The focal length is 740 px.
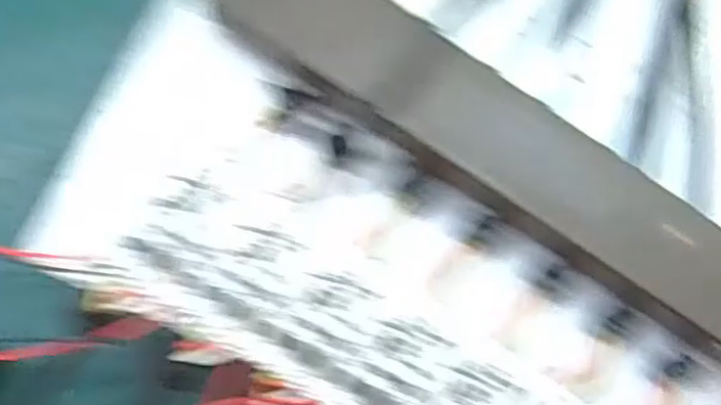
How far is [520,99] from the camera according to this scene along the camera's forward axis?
0.201 m

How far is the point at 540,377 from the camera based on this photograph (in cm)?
20.4

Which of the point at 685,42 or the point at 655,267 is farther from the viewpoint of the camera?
the point at 685,42

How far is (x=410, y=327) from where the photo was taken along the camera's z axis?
0.206 meters

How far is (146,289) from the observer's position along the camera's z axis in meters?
0.206

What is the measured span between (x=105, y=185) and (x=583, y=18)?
14.6 centimetres

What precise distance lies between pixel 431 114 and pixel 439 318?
0.057 metres

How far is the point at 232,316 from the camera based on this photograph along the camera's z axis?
0.205 m

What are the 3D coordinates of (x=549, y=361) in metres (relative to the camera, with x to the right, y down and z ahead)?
(0.055, 0.046, 0.205)

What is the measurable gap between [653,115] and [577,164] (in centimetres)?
4.1

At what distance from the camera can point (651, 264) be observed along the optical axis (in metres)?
0.193

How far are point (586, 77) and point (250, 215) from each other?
108mm

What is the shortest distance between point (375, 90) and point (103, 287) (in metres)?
0.090

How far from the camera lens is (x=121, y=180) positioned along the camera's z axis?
0.206 meters

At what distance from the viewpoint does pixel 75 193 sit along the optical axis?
207 millimetres

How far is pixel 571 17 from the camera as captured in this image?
0.223 metres

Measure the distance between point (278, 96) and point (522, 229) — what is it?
7.7cm

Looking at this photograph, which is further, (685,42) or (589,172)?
(685,42)

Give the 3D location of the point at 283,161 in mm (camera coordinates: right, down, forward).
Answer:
(-20, -11, 205)

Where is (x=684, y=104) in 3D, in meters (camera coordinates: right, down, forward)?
(0.100, -0.030, 0.219)
